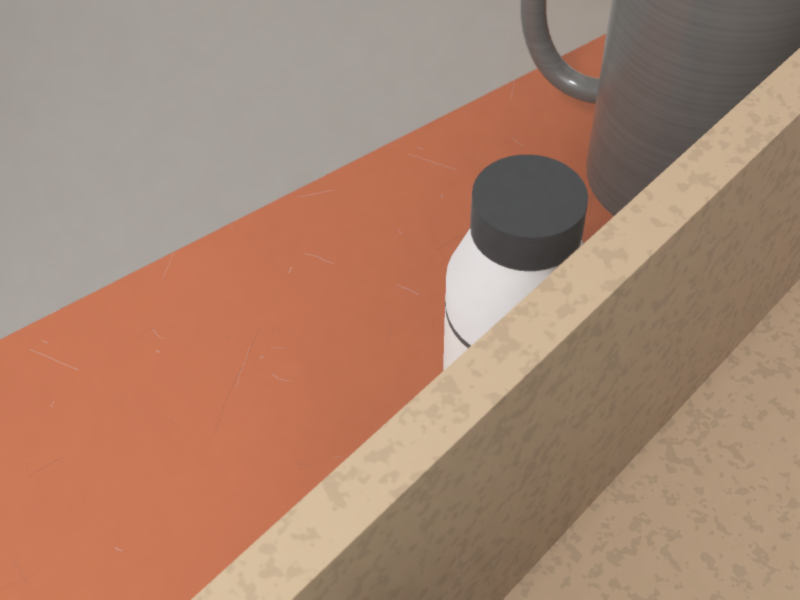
<question>What is the depth value of the spot at pixel x=600, y=4? A rough figure will do. Write numbers in words.</question>
<answer>one hundred sixty-two centimetres</answer>
<question>Tell me the distance between the camera and the spot at pixel x=774, y=303. A rough figure will do. Write numbers in words.</question>
<answer>forty-one centimetres</answer>
<question>Checking: how far is the spot at pixel x=592, y=514 from my camera right now? A rough figure will do. Write numbers in words.</question>
<answer>thirty-six centimetres</answer>
<question>How far do you reckon the spot at pixel x=592, y=514 is from the spot at pixel x=774, y=303? A rough figure will do. Write numbers in words.</question>
<answer>eleven centimetres</answer>
<question>Is it the case that the spot at pixel x=705, y=576 is closer to the camera than the spot at pixel x=330, y=350? Write 1 for yes and 0 for no.</question>
<answer>1</answer>
